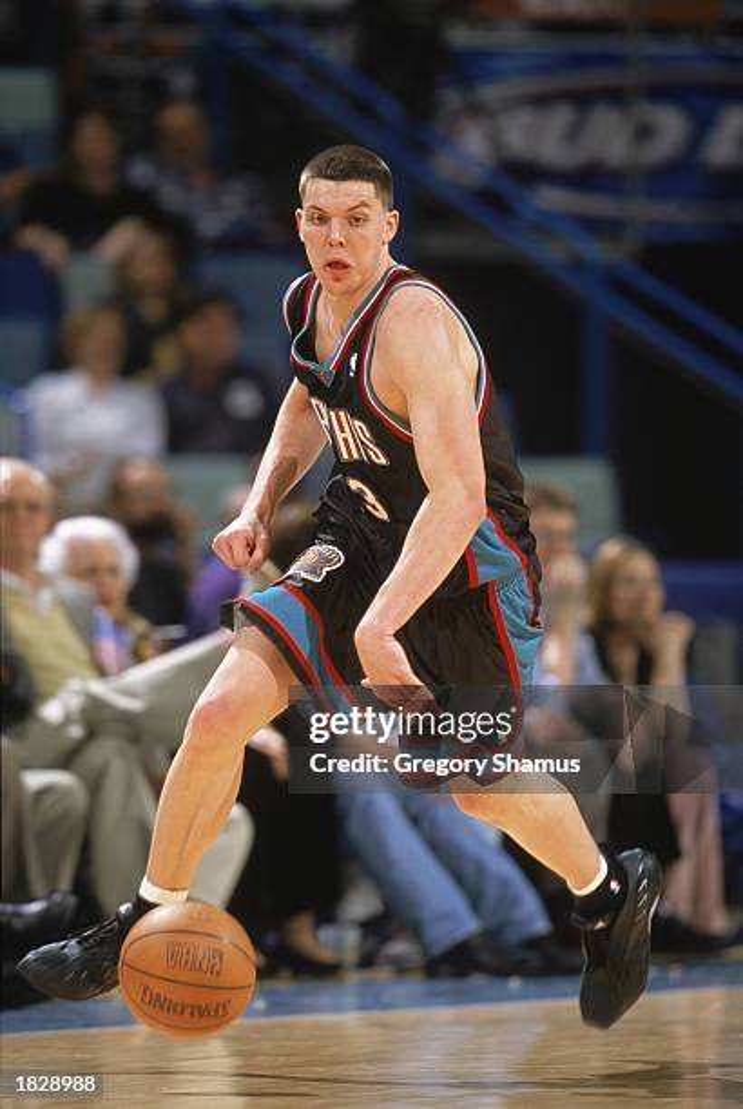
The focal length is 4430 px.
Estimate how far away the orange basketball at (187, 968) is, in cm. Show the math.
Edges: (118, 968), (256, 968)
Actual size ≈ 27.1 cm
Apparent size = 256 - 118 = 138 px
Depth = focal length × actual size / apparent size = 4430 × 27.1 / 138 = 869.9 cm
